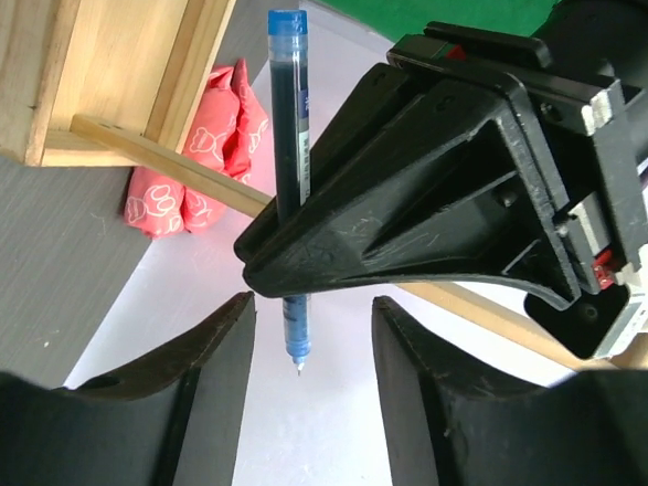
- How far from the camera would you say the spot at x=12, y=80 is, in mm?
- 301mm
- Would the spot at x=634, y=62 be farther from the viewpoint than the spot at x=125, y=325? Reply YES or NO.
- NO
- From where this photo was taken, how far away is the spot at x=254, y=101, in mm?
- 728mm
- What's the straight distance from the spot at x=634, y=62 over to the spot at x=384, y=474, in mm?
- 675mm
